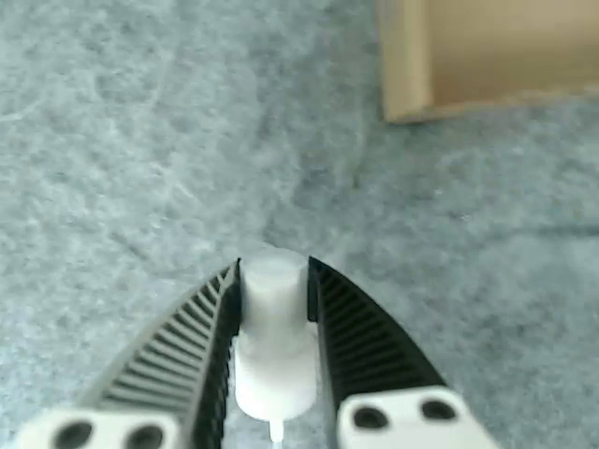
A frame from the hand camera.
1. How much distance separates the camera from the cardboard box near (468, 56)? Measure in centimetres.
19.0 centimetres
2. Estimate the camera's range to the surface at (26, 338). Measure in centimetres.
21.4 centimetres
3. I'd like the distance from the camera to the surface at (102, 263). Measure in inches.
8.1 inches
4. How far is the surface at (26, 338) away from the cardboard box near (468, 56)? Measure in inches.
10.0 inches
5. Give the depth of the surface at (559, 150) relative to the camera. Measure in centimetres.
18.6 centimetres
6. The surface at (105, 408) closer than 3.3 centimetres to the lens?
no
